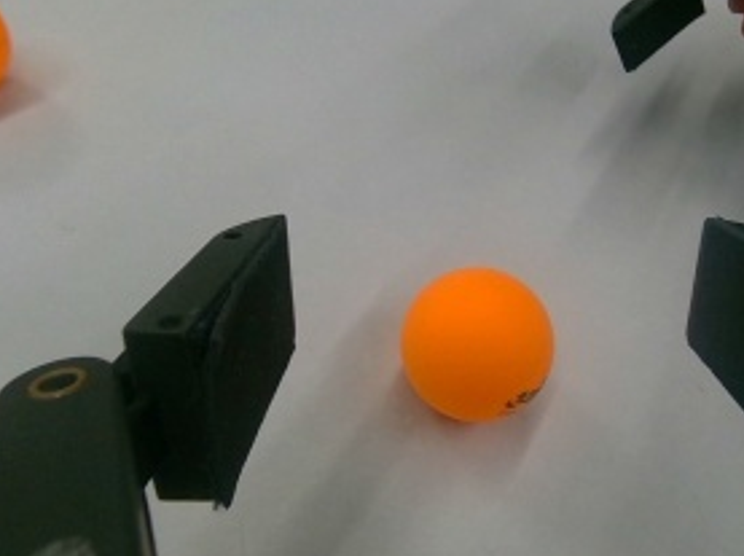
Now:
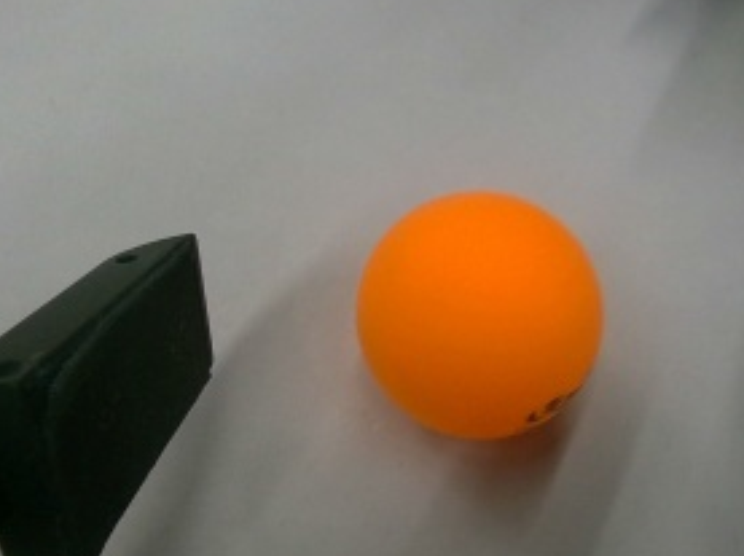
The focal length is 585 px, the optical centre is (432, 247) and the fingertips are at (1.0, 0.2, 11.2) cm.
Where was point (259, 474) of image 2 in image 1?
[333, 447]
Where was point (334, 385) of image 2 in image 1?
[379, 391]
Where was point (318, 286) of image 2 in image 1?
[369, 326]
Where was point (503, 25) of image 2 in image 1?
[489, 141]
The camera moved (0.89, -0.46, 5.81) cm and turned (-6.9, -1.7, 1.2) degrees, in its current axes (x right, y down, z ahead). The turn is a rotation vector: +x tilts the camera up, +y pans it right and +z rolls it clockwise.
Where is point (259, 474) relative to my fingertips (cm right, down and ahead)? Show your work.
In image 1: (333, 447)
Lens distortion: small
Without the rotation = (333, 447) rotated by (6.9, 1.7, -1.2) degrees = (357, 372)
Disparity in y = 372 - 474 = -102 px
Pixels from centre = 372 - 247 = 125 px
Depth = (focal length × move down - pixels from centre × move ahead) / disparity = (585 × (-0.46) - 125 × 5.81) / (-102) = (-269.1 - 726.25) / (-102) = -995.35 / (-102) = 9.8 cm
Right of the camera = (x - centre x) × depth / focal length = (259 - 432) × 9.8 / 585 = -2.9 cm
Down from the camera = (y - centre y) × depth / focal length = (474 - 247) × 9.8 / 585 = 3.8 cm
Offset = (right, down, depth) - fingertips = (-2.9, 3.8, 9.8) - (1.0, 0.2, 11.2) = (-3.9, 3.6, -1.4) cm
If I closed now, would that point be between the fingertips? no
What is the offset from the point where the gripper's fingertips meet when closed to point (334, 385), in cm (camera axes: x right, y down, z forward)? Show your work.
In image 1: (379, 391)
Lens distortion: small
Without the rotation = (379, 391) rotated by (6.9, 1.7, -1.2) degrees = (400, 319)
Disparity in x = 400 - 334 = 66 px
Pixels from centre = 400 - 432 = -32 px
Depth = (focal length × move right - pixels from centre × move ahead) / disparity = (585 × 0.89 - (-32) × 5.81) / 66 = (520.65 - (-185.92)) / 66 = 706.57 / 66 = 10.7 cm
Right of the camera = (x - centre x) × depth / focal length = (334 - 432) × 10.7 / 585 = -1.8 cm
Down from the camera = (y - centre y) × depth / focal length = (385 - 247) × 10.7 / 585 = 2.5 cm
Offset = (right, down, depth) - fingertips = (-1.8, 2.5, 10.7) - (1.0, 0.2, 11.2) = (-2.8, 2.3, -0.5) cm
If I closed now, would that point be between the fingertips? no
